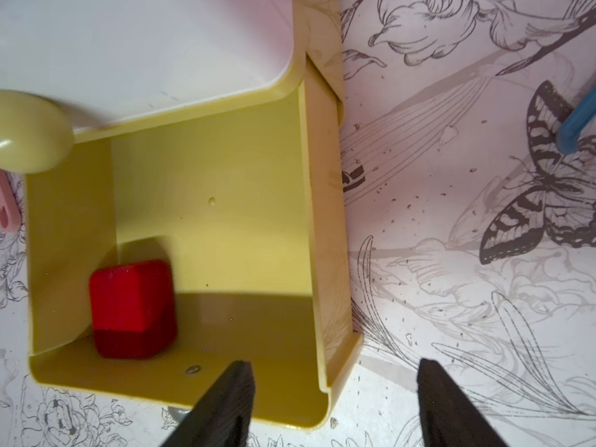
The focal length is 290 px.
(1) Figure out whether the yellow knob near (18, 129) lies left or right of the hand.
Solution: Left
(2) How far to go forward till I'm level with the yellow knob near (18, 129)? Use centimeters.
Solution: Around 4.2 cm
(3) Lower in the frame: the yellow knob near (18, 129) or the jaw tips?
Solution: The jaw tips
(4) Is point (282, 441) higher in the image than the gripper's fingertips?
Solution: No
